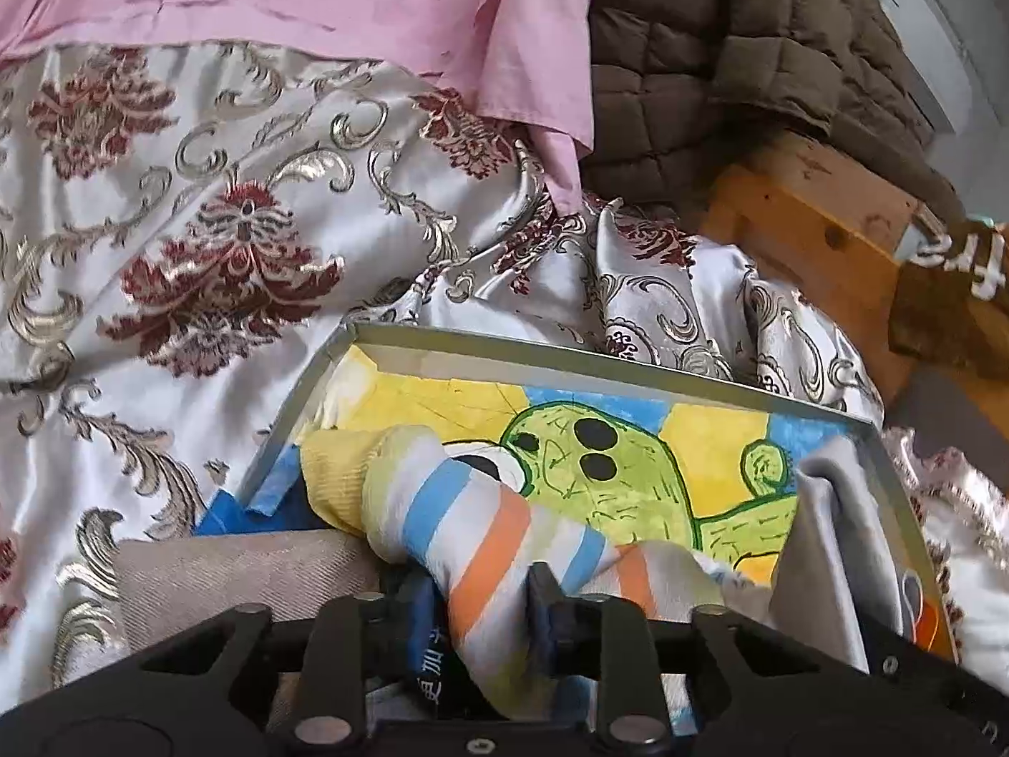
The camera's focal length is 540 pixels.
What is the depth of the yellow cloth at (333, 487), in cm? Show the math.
Actual size ~ 3.5 cm
Opposite edges: (327, 523), (345, 430)
Apparent size = sqrt((345 - 327)**2 + (523 - 430)**2) = 95 px
Distance = focal length * actual size / apparent size = 540 * 3.5 / 95 = 19.9 cm
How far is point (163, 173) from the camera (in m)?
0.318
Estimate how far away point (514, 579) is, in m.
0.137
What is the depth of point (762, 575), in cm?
24.3
